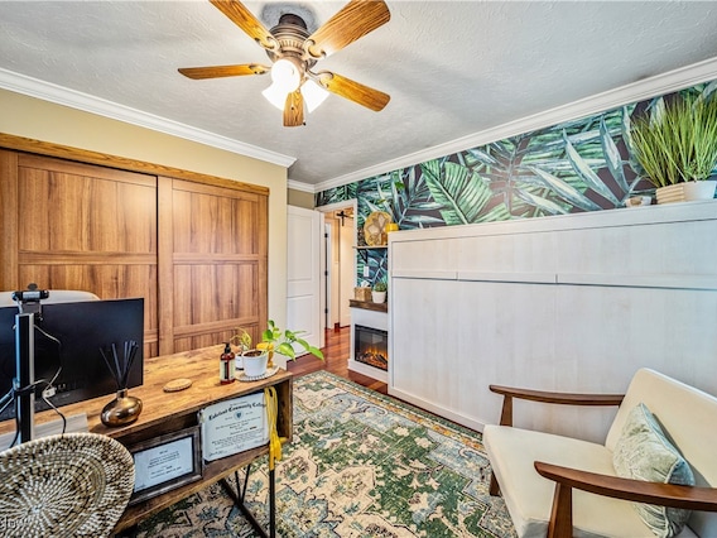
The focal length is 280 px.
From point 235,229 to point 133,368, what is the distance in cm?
211

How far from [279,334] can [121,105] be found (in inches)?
95.7

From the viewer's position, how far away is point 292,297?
13.5 ft

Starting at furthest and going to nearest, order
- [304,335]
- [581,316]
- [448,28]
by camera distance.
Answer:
[304,335], [581,316], [448,28]

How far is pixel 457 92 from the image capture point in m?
2.05

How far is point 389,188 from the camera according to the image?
3.55 m

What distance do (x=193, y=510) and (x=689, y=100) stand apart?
3.93m

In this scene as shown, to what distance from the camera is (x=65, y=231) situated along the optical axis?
2129mm

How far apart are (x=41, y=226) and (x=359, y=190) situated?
3078mm

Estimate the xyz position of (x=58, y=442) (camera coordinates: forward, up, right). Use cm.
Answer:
(61, -37, -65)

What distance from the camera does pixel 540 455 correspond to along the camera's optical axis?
139 cm

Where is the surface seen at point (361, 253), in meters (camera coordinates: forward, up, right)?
(3.93, 0.22, 0.05)

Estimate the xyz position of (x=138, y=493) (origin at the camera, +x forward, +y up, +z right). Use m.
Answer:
(1.02, -0.81, -0.79)

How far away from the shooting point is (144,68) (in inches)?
73.3

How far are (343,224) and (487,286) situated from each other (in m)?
4.42

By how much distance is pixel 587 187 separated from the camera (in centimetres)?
218

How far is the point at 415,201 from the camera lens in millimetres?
3269

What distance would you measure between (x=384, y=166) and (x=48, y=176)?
3.03 meters

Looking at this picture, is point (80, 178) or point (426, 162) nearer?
point (80, 178)

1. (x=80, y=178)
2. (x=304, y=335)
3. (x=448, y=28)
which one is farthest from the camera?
(x=304, y=335)

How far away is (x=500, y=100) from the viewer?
7.02 ft

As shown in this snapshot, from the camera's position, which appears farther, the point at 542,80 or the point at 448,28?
the point at 542,80

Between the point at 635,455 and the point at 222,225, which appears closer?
the point at 635,455
